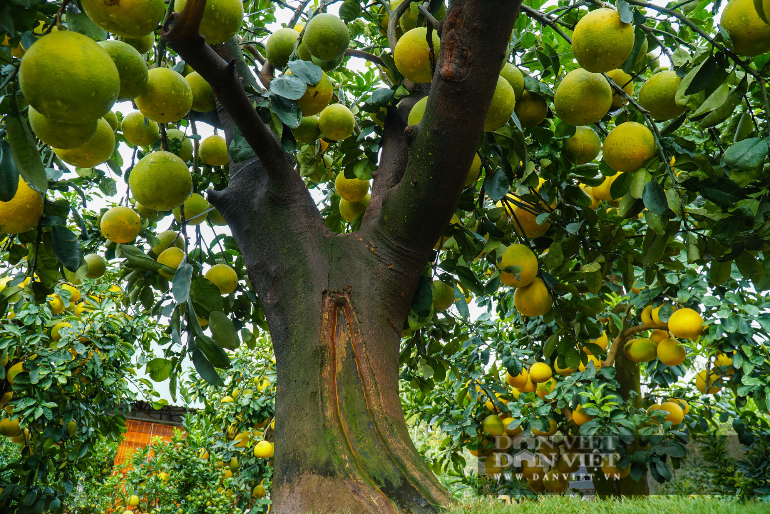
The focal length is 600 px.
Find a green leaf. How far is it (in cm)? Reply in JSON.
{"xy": [25, 152], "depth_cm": 90.2}
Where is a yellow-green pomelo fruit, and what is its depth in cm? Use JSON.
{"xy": [68, 77], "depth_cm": 85.2}
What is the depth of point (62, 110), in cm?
87.0
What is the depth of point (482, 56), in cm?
118.5
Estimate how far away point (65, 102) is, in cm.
86.2
